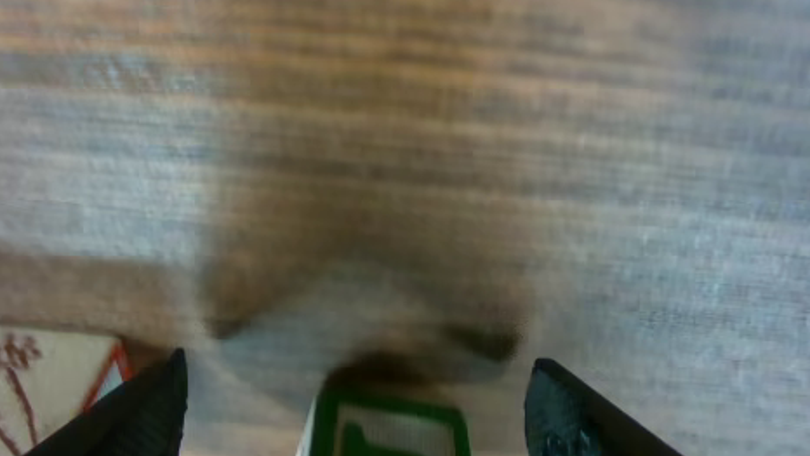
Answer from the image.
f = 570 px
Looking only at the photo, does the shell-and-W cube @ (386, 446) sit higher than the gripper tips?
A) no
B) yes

A

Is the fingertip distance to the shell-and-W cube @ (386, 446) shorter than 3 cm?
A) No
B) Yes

B

